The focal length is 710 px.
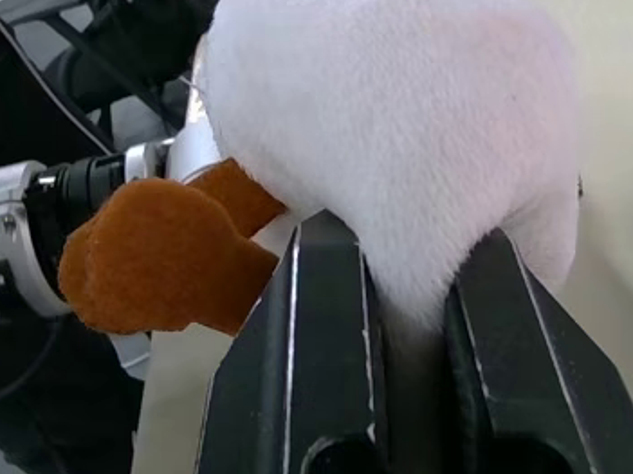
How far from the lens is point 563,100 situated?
0.083 m

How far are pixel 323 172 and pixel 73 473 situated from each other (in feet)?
3.075

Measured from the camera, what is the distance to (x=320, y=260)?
0.236 feet

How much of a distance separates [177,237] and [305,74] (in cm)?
2.5

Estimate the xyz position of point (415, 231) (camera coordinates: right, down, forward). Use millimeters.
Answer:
(10, -1, 72)

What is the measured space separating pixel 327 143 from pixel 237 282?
0.82 inches

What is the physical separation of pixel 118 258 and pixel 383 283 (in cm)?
3.5

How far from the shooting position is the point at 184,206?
0.086 meters

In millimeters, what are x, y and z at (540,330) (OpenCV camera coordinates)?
(20, 8, 64)

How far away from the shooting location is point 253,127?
0.098 meters

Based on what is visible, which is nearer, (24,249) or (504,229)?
(504,229)

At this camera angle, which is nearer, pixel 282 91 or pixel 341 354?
pixel 341 354

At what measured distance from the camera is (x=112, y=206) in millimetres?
89

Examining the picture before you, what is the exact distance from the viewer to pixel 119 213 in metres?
0.087

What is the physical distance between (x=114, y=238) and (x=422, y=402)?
4.2cm

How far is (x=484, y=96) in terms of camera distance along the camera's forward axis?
76mm

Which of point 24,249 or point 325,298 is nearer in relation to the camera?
point 325,298

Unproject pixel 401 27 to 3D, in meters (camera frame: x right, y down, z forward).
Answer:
(0.010, -0.024, 0.079)

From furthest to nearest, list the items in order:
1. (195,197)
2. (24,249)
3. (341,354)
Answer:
1. (24,249)
2. (195,197)
3. (341,354)

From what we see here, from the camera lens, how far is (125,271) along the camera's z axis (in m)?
0.087

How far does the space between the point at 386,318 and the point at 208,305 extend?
1.08 inches

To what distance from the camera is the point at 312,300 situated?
0.219 feet

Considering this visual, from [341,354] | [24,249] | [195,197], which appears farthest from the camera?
[24,249]
